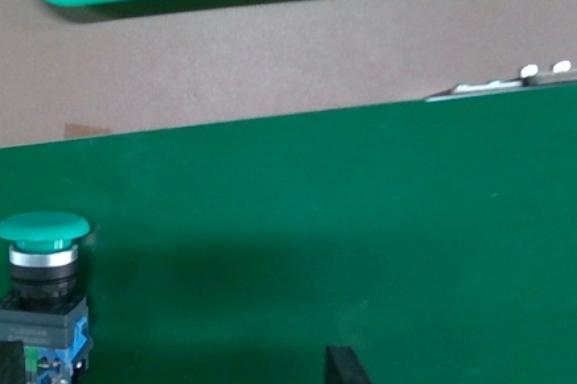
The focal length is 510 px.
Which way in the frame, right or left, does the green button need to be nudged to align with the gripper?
right
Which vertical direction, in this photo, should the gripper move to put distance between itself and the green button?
down
